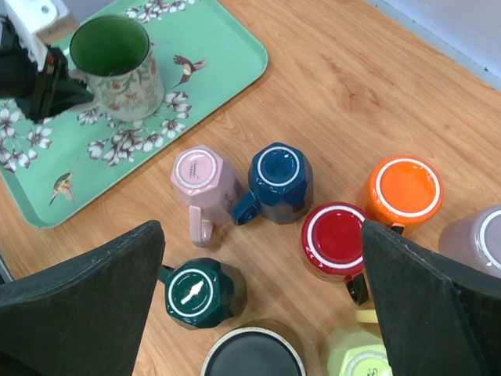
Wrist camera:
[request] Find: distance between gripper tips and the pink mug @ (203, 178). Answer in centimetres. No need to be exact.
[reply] 24
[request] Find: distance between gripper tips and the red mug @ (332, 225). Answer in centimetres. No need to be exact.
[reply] 24
